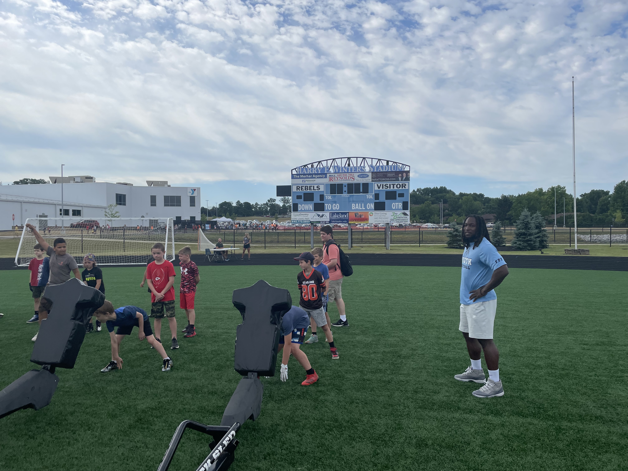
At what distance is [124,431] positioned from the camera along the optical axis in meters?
3.87

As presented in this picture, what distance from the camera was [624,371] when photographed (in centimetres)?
531

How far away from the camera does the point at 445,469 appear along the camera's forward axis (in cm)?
323

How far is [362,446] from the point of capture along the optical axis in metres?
3.58

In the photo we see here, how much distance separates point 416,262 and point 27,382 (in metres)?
21.3

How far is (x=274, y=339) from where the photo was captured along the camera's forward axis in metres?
3.57

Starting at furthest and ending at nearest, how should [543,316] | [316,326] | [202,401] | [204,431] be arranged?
[543,316] > [316,326] > [202,401] > [204,431]

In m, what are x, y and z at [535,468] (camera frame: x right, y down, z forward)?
(1.82, 1.91, 3.24)

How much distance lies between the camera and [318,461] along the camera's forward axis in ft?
11.0

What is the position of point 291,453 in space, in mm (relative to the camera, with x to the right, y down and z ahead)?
(-197, 1919, 3477)

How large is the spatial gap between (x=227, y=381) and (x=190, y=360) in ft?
3.67

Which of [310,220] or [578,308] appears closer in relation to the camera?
[578,308]

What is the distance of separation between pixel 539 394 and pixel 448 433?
63.7 inches

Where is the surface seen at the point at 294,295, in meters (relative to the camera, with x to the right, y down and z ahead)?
(-0.58, 1.76, 11.62)

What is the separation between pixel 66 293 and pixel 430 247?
106 feet

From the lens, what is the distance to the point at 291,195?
32.7 m

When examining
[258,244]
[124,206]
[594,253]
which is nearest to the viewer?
[594,253]

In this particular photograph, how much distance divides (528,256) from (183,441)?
88.7 ft

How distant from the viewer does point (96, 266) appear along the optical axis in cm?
746

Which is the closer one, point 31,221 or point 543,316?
point 543,316

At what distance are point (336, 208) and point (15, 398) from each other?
28695mm

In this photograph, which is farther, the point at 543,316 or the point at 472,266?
the point at 543,316

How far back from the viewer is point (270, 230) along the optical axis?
6103cm
